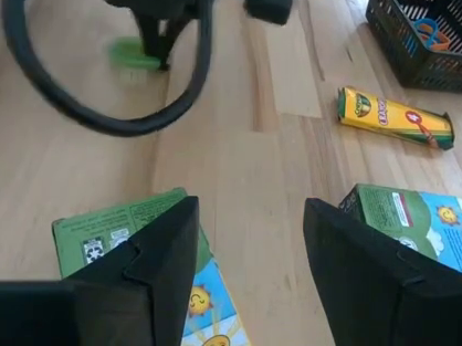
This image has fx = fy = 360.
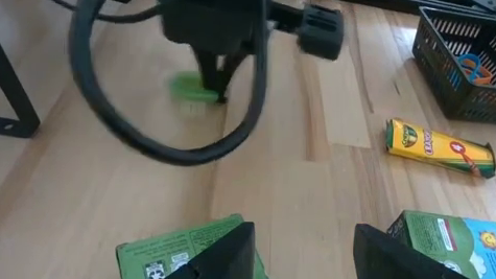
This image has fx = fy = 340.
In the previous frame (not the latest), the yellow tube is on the right.
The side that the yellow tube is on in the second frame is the right.
